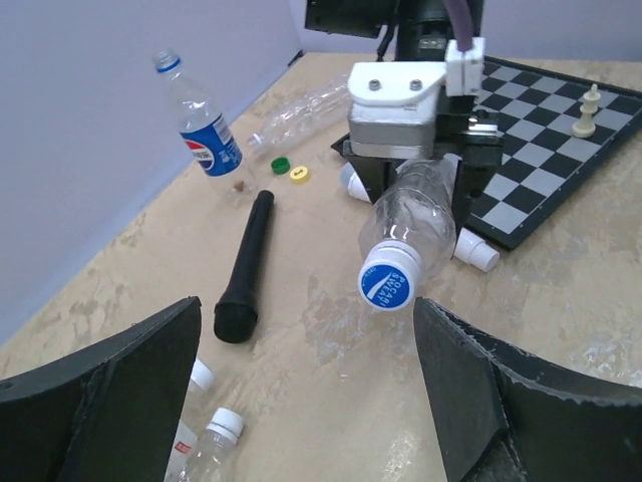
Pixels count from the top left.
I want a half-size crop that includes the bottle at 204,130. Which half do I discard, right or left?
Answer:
Right.
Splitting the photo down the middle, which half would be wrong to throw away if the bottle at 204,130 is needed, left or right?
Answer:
Left.
